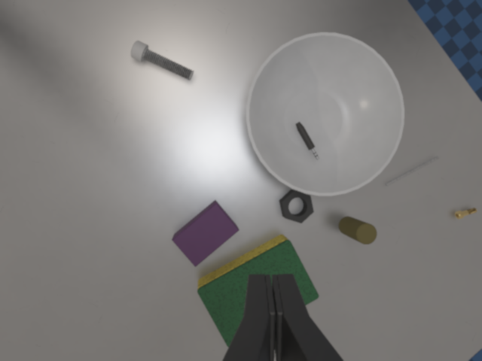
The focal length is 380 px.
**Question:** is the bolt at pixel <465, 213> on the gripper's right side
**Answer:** yes

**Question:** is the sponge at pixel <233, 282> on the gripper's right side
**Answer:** no

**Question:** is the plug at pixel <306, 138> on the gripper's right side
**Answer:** yes

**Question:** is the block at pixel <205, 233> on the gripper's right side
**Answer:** no

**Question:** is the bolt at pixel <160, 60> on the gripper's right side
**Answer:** no

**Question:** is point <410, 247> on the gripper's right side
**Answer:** yes

